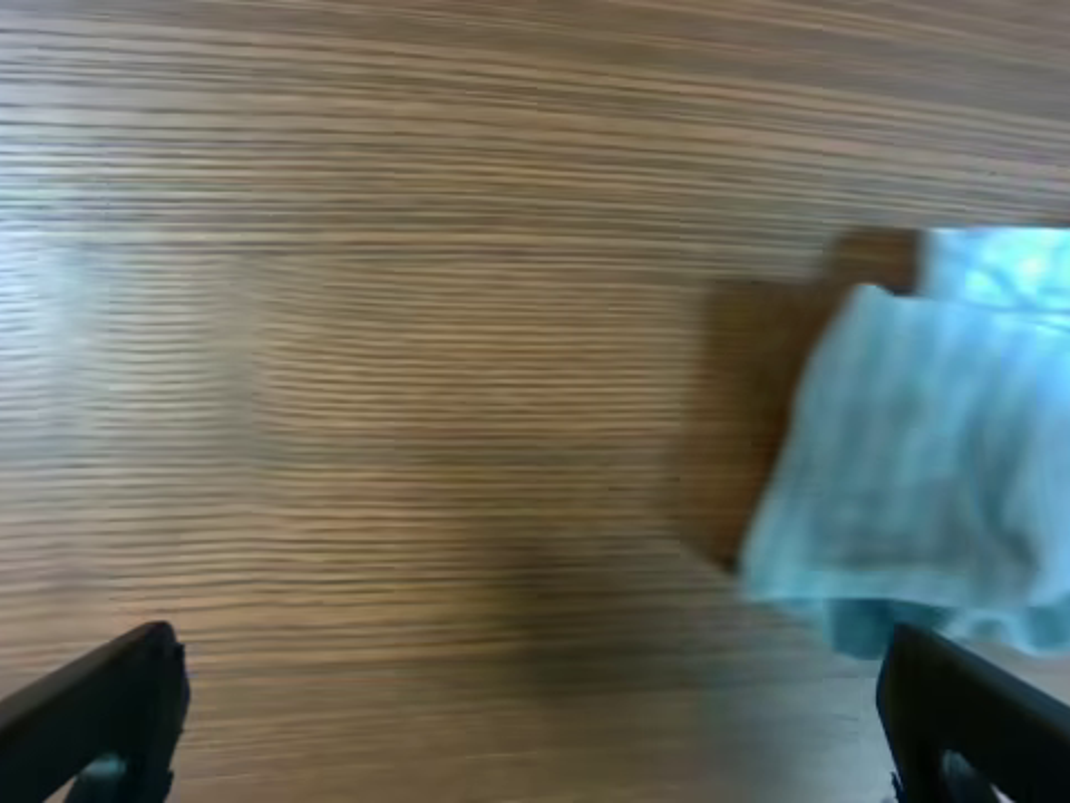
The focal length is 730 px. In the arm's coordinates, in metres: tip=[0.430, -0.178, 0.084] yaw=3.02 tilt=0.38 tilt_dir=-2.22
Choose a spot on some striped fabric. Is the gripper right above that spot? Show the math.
Striped fabric: at (1006, 502)
Going straight down, the gripper lands at: (462, 489)
Gap right in the picture: about 0.136 m
Gap up in the picture: about -0.001 m
Picture right, in the arm's axes = (cos(yaw), sin(yaw)) = (cos(3.02), sin(3.02)) = (-0.993, 0.121)
Picture up, in the arm's axes = (-sin(yaw), cos(yaw)) = (-0.121, -0.993)
Move = gap right * picture right + gap up * picture up = 0.136 * (-0.993, 0.121) + (-0.001) * (-0.121, -0.993) = (-0.135, 0.017) m
New position = tip + move = (0.430, -0.178) + (-0.135, 0.017) = (0.295, -0.161) m
Distance to move = sqrt((-0.135)^2 + 0.017^2) = 0.136 m
Lined up (within 0.02 m)? 0.136 >= 0.02, so no
